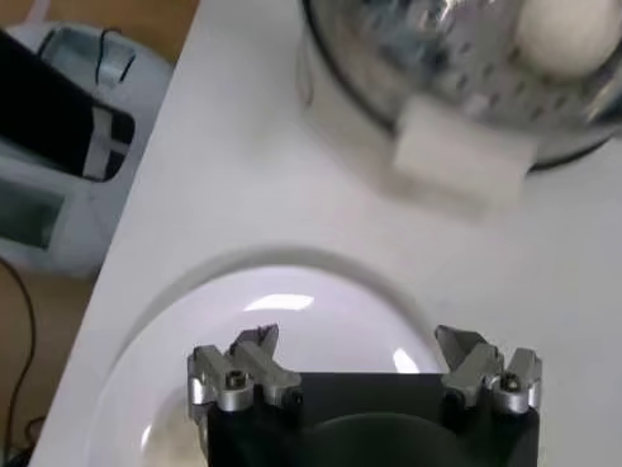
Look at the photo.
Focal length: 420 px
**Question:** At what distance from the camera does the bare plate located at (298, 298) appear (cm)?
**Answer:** ~39.5 cm

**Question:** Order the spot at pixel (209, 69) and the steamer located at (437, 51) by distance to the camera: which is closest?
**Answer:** The steamer located at (437, 51)

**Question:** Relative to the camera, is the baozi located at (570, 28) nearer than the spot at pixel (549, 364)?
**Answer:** Yes

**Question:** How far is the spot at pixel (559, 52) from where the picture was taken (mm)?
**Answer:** ~298 mm

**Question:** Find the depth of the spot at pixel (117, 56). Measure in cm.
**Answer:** ~104.1 cm

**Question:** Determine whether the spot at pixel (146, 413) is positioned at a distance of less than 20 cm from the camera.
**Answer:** No

